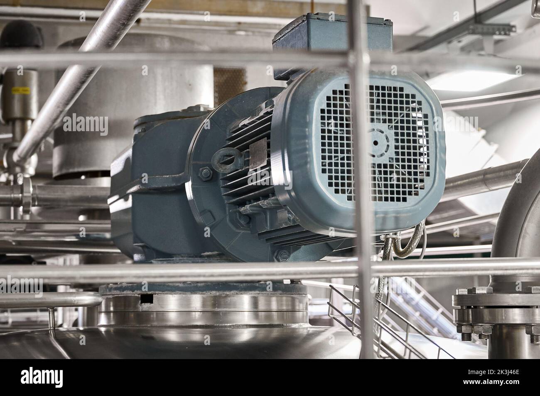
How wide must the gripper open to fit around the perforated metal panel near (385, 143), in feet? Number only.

0.6

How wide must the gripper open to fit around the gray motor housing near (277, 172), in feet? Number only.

0.9

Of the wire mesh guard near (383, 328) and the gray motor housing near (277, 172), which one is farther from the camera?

wire mesh guard

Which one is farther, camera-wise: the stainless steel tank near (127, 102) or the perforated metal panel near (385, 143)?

stainless steel tank

